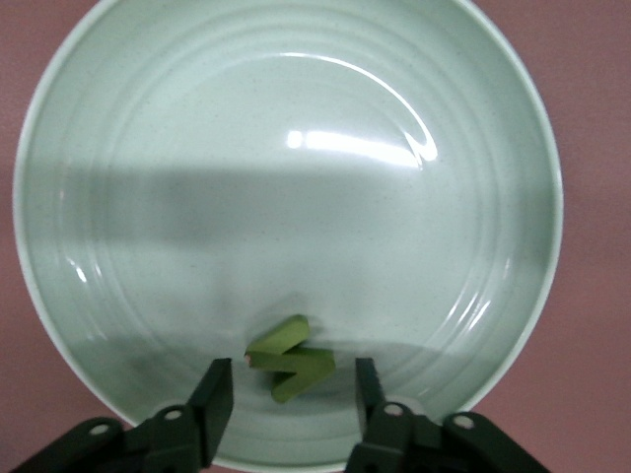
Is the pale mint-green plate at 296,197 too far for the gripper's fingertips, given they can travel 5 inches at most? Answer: no
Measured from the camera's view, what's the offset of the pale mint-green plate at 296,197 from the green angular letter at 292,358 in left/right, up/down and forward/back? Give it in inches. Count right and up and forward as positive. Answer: (+0.1, +2.6, -0.2)
